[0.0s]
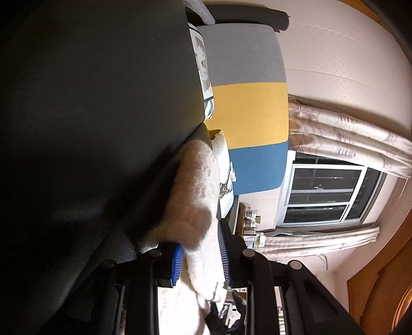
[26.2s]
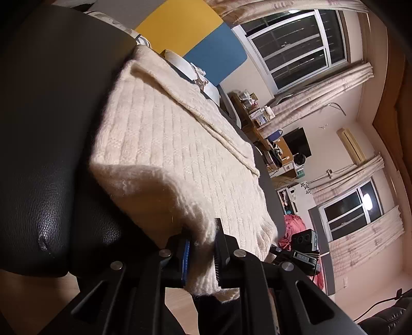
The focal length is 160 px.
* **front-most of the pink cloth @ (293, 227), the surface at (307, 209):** the pink cloth @ (293, 227)
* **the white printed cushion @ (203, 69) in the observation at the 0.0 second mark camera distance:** 539 millimeters
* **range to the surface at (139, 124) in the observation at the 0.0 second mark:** 126 millimeters
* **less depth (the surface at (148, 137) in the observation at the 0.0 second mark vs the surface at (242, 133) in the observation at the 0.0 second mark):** the surface at (148, 137) in the observation at the 0.0 second mark
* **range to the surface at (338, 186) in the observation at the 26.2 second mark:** 2192 millimeters
